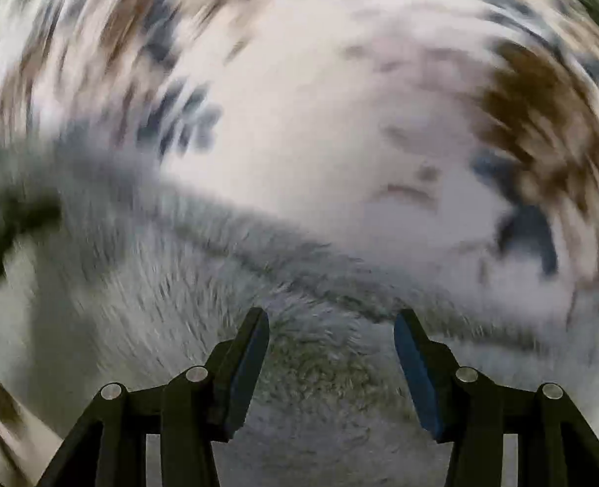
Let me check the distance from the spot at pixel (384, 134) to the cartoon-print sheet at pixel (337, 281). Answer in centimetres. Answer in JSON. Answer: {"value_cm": null}
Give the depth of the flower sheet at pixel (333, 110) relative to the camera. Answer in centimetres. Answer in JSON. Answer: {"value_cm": 14.0}
